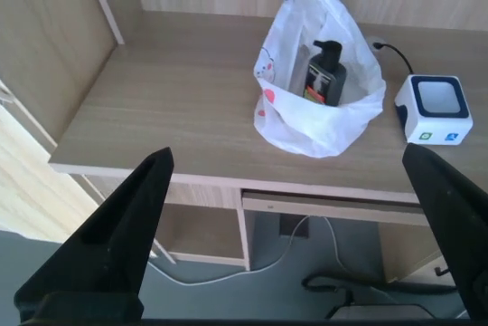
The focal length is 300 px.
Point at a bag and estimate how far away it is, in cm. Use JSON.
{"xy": [318, 127], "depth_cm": 43.6}
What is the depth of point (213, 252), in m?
0.979
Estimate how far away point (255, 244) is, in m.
1.106
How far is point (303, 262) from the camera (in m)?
1.070
